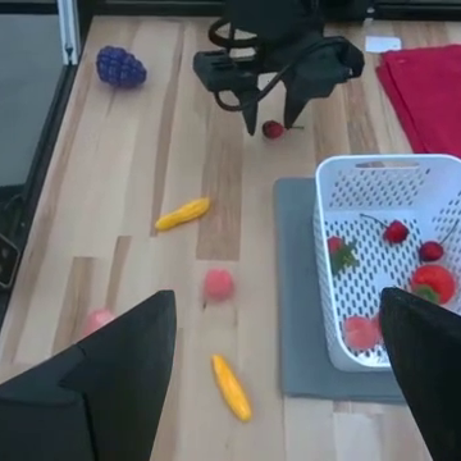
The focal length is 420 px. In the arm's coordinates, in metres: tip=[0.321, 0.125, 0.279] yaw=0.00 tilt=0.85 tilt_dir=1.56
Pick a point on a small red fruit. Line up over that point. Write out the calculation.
Small red fruit: at (396, 232)
Spot straight below the gripper: (247, 409)
Gap right in the picture ≈ 0.155 m
Gap up in the picture ≈ 0.170 m
Picture right, in the arm's axes = (cos(yaw), sin(yaw)) = (cos(0.00), sin(0.00)) = (1.000, 0.000)
Picture up, in the arm's axes = (-sin(yaw), cos(yaw)) = (0.000, 1.000)
Move = gap right × picture right + gap up × picture up = 0.155 × (1.000, 0.000) + 0.170 × (0.000, 1.000) = (0.155, 0.170) m
Goal = tip + move = (0.321, 0.125) + (0.155, 0.170) = (0.476, 0.295) m
Length of the move = √(0.155² + 0.170²) = 0.230 m
Lined up before the move (within 0.02 m)? 0.230 ≥ 0.02, so no
